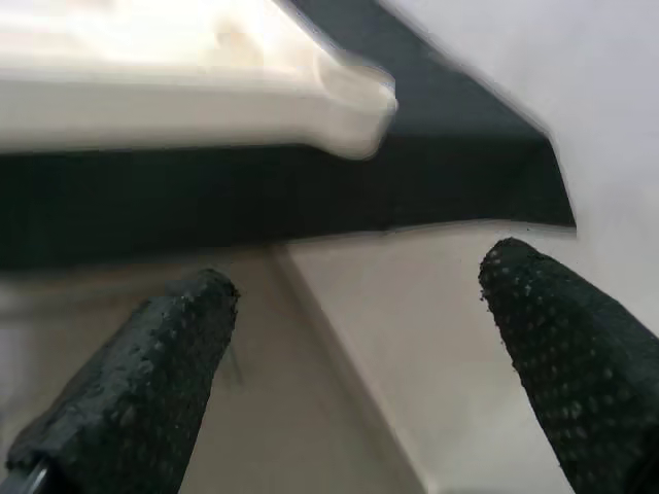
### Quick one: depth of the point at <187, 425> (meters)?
0.072 meters

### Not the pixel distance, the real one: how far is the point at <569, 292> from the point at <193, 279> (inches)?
2.8 inches

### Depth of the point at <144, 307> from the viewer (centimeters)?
7.4 centimeters

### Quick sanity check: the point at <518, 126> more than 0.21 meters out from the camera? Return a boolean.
true

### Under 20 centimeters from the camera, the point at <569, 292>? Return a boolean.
true

